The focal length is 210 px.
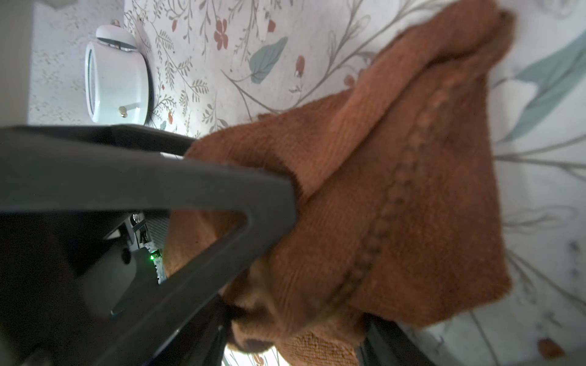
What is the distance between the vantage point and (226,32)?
0.140 metres

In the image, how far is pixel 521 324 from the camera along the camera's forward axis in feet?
0.213

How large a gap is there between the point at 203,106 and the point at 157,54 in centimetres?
11.0

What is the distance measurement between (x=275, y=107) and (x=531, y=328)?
0.130m

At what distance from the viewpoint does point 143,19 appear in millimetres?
234

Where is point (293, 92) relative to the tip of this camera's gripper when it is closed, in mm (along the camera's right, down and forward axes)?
(1, -94, 15)

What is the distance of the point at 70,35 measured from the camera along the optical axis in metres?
0.329

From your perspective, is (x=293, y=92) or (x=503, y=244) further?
(x=293, y=92)

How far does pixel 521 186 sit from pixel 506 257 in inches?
0.85

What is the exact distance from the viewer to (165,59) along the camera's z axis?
0.688 ft

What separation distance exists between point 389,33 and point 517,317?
99 millimetres

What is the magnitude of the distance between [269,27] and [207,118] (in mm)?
88

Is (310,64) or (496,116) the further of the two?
(310,64)

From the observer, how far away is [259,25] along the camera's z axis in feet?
0.392

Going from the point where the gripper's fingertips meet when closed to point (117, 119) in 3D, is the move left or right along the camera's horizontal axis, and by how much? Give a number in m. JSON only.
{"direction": "left", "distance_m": 0.200}

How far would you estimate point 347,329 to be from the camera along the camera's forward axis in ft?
0.248

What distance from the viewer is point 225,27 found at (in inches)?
5.52

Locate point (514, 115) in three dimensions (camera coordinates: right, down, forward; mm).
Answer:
(65, -17, 59)

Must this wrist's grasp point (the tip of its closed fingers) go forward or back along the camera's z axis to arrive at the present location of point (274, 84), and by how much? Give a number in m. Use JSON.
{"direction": "forward", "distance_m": 0.023}

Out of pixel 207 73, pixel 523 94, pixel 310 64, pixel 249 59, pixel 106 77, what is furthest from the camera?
pixel 106 77

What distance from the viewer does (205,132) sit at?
0.584ft

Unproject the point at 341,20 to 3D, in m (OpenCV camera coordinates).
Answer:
(0.022, -0.064, 0.088)

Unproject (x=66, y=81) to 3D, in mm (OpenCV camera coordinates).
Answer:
(-392, -161, 360)

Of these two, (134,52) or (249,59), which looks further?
(134,52)

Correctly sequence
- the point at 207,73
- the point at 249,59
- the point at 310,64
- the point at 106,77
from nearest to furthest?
the point at 310,64, the point at 249,59, the point at 207,73, the point at 106,77

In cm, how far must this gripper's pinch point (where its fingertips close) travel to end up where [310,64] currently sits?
10.4

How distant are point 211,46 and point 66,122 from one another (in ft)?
1.456
